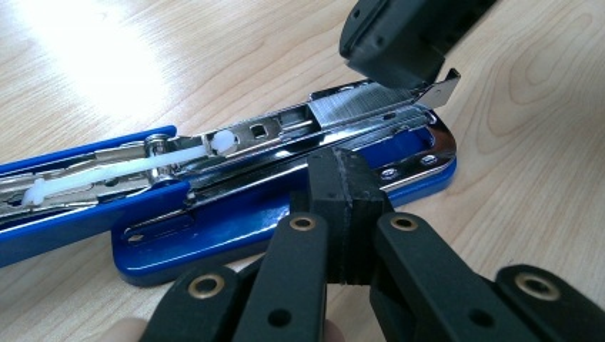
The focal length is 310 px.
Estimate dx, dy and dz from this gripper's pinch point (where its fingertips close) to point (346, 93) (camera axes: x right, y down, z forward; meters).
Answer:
(0.006, -0.031, 0.002)

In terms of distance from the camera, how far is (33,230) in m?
0.078

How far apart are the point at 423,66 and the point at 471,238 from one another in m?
0.070

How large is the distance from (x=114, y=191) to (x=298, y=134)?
0.189 feet

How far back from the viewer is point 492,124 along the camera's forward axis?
0.495 ft

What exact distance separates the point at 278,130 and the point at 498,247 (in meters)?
0.092

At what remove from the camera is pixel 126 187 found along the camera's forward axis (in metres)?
0.088

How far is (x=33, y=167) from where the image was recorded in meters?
0.088

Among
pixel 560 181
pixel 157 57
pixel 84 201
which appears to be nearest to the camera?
pixel 84 201

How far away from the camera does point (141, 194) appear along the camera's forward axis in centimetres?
8.6

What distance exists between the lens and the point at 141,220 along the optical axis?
9.5cm

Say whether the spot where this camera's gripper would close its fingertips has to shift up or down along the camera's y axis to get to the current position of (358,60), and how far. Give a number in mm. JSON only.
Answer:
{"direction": "up", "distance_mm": 34}

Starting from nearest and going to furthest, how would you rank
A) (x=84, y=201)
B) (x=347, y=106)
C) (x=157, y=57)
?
(x=84, y=201), (x=347, y=106), (x=157, y=57)

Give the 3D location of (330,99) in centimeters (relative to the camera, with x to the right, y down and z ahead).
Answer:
(1.0, -2.6, 11.2)

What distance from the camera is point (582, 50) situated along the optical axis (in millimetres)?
188

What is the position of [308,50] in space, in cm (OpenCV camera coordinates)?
(0.4, -7.0, 17.8)

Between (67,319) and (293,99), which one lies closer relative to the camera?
(67,319)

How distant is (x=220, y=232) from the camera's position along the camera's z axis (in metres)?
0.103

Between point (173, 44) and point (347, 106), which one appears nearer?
point (347, 106)

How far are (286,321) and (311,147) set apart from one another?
0.077 meters

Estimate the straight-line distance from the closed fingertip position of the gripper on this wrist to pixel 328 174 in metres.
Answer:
0.039

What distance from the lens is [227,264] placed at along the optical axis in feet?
0.353

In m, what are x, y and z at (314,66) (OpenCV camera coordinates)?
(0.007, -0.058, 0.170)

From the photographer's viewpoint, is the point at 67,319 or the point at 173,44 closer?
the point at 67,319

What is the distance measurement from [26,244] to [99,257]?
0.096ft

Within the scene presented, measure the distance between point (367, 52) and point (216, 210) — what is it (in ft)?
0.224

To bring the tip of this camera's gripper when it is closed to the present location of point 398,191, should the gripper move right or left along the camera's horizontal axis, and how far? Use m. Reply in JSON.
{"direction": "right", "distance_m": 0.026}
